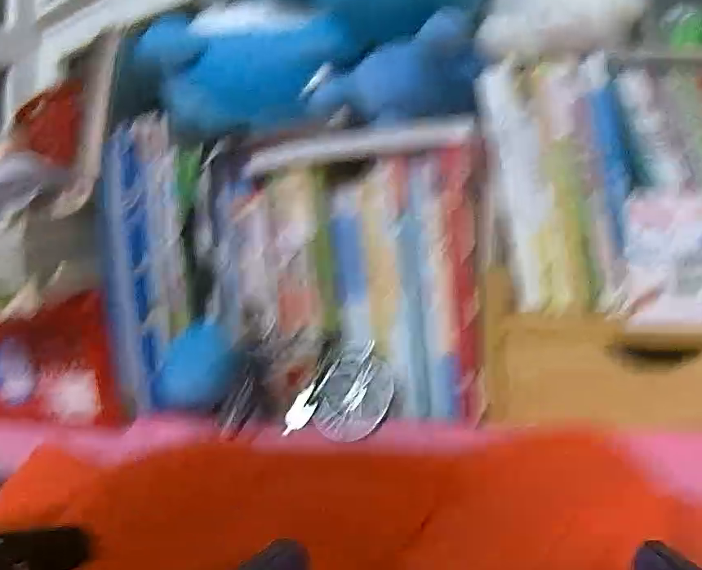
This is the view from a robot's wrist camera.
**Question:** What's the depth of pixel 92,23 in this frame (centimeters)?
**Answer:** 80.7 cm

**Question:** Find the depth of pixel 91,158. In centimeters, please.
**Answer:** 55.1 cm

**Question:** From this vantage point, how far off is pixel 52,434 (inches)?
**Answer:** 22.8 in

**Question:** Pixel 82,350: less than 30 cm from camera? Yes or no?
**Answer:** no

